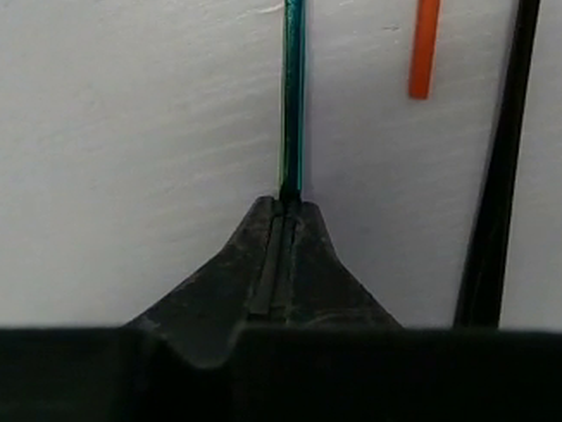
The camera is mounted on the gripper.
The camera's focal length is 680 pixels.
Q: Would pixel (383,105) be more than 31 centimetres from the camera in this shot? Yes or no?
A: no
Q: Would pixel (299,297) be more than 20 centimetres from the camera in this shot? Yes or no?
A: no
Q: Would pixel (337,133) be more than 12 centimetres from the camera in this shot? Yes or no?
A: yes
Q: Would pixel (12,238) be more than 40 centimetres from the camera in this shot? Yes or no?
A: no
